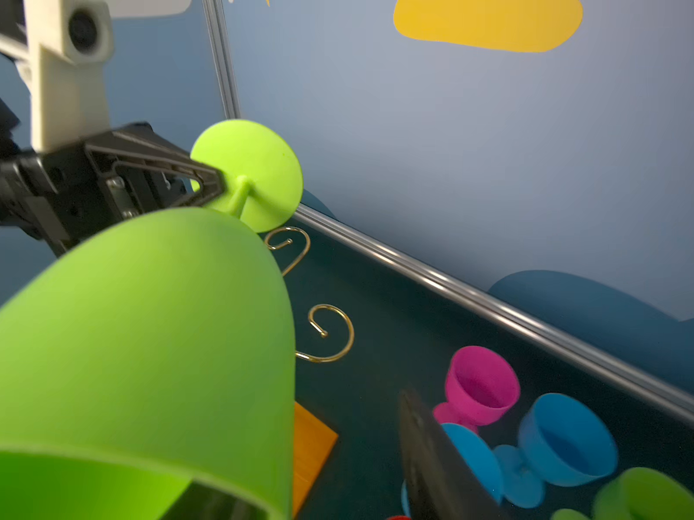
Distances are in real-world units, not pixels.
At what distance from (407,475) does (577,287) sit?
617 millimetres

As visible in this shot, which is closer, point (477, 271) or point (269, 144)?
point (269, 144)

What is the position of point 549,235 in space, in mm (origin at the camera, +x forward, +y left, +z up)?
(534, -352, 42)

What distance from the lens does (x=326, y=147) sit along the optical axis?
699mm

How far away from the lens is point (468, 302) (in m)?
0.66

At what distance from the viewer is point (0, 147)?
172mm

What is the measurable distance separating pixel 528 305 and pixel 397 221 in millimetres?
314

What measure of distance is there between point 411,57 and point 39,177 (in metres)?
0.52

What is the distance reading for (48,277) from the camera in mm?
68

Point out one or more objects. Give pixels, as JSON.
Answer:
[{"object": "pink glass", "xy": [481, 382]}]

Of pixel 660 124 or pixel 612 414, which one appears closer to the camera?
pixel 660 124

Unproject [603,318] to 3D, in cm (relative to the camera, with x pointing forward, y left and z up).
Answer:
(56.6, -45.8, -9.7)

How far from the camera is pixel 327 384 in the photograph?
22.53 inches

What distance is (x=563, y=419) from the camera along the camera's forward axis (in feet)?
1.39

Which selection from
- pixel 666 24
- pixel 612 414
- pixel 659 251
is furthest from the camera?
pixel 612 414

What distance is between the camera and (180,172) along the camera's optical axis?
176 mm

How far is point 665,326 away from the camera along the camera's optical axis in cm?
51.8

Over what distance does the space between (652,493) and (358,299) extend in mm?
490
